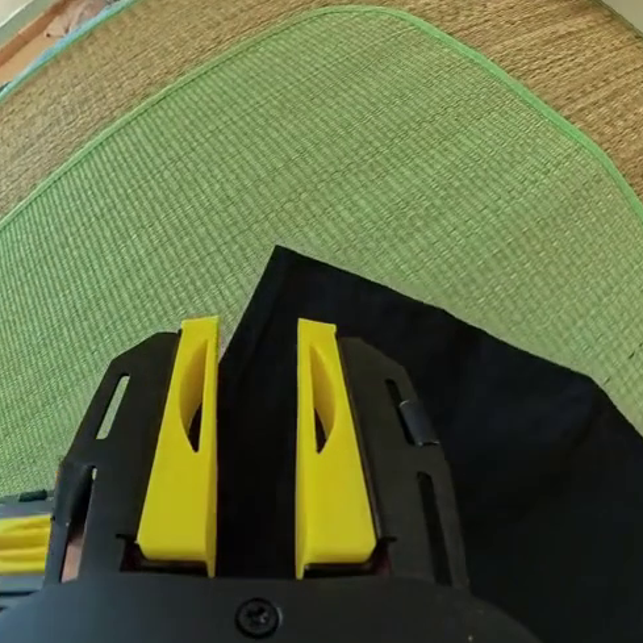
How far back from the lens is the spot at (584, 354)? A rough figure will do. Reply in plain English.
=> The spot at (584, 354) lies at roughly 8 inches from the camera.
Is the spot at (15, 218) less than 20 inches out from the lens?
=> Yes
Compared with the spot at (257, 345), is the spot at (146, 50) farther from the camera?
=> Yes
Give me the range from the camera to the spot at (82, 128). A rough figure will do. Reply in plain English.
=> The photo places the spot at (82, 128) at a depth of 12 inches.
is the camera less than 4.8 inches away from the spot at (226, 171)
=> No
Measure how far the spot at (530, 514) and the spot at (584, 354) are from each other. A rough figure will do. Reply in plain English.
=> The direct distance between the spot at (530, 514) and the spot at (584, 354) works out to 4 inches.
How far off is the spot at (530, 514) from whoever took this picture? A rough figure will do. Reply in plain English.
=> The distance between the camera and the spot at (530, 514) comes out to 7 inches.
